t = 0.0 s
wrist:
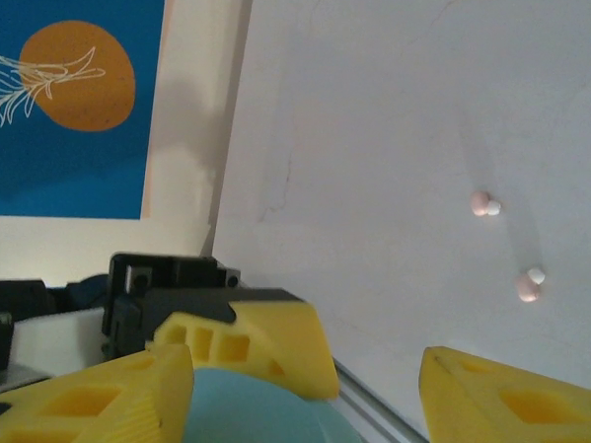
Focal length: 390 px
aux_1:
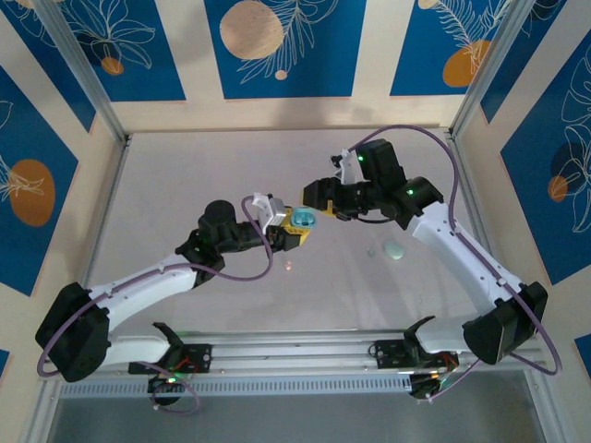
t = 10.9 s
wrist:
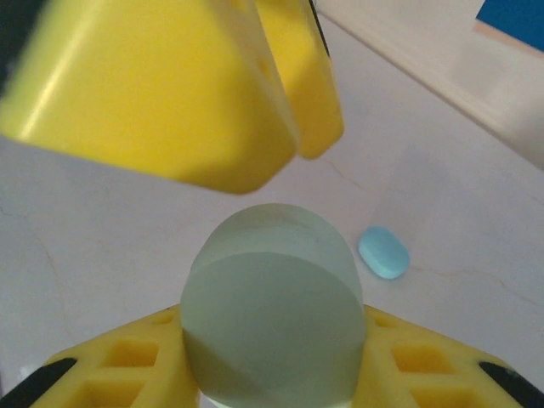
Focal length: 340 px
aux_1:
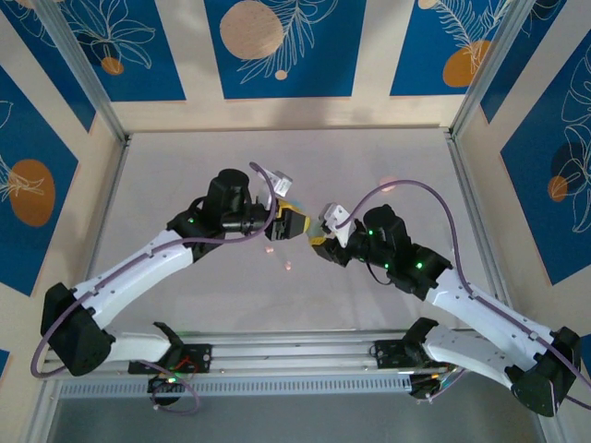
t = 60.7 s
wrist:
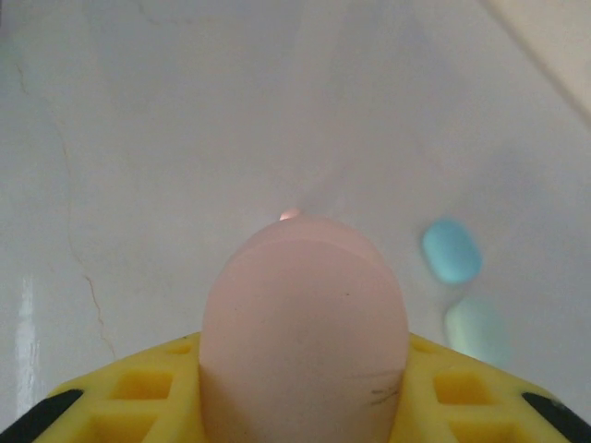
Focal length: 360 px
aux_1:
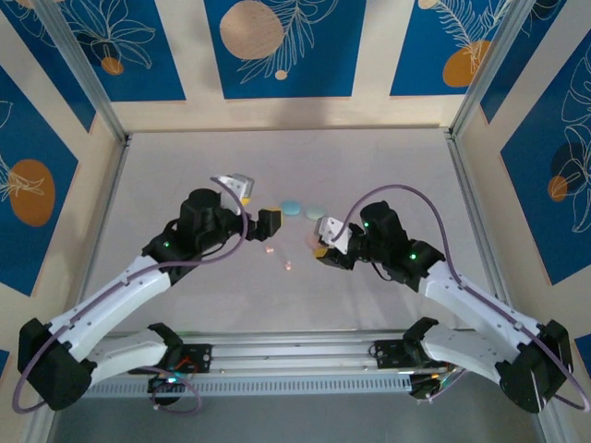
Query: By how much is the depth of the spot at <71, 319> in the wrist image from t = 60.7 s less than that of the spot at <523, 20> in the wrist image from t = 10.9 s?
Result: 22.0 cm.
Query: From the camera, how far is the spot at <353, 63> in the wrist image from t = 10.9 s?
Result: 65.3 cm.
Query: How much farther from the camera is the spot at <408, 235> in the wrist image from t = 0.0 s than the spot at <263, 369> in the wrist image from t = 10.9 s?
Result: 32.6 cm.
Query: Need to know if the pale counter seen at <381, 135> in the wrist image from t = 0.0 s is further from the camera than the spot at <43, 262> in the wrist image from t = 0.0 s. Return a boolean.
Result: False
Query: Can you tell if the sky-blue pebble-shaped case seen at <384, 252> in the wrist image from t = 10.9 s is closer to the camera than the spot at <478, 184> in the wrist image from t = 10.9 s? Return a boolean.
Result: True
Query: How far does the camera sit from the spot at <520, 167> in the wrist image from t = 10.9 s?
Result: 50.3 cm.
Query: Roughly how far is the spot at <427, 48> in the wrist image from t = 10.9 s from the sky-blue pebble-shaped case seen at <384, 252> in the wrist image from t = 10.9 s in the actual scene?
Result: 45.2 cm.
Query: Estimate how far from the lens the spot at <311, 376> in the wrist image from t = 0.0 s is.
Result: 11.4 cm.
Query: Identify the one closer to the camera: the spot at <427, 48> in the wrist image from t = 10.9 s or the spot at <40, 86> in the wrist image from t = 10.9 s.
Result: The spot at <40, 86> in the wrist image from t = 10.9 s.
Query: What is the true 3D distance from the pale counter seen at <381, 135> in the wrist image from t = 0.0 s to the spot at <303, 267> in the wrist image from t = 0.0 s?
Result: 20.8 cm.
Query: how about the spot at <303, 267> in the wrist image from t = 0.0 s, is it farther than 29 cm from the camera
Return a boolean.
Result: True
